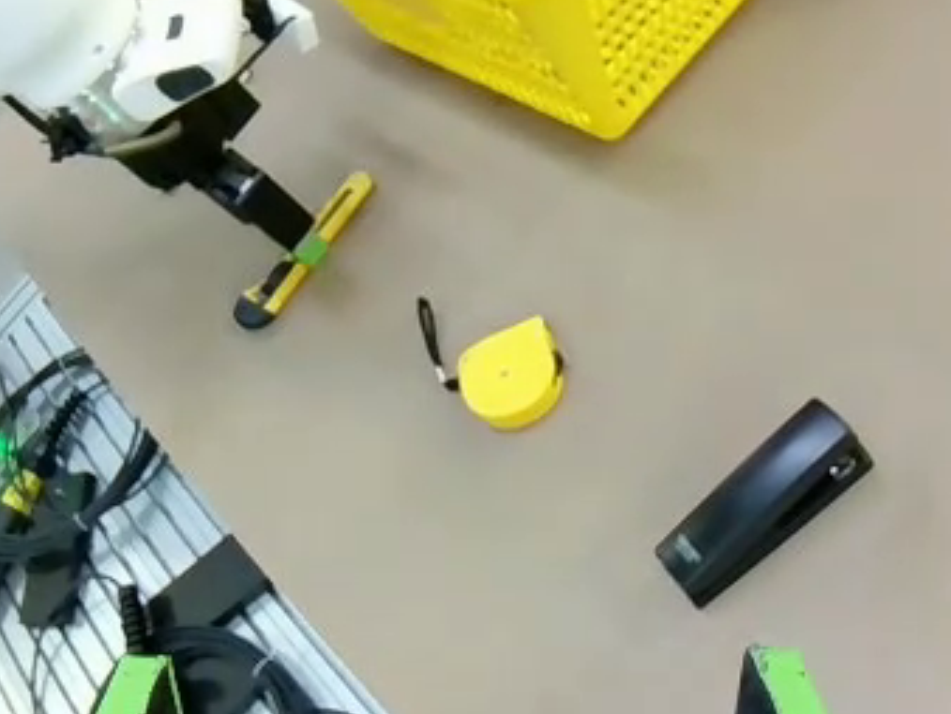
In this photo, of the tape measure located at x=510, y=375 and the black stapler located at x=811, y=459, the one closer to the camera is the black stapler.
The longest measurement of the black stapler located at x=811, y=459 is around 11.2 cm.
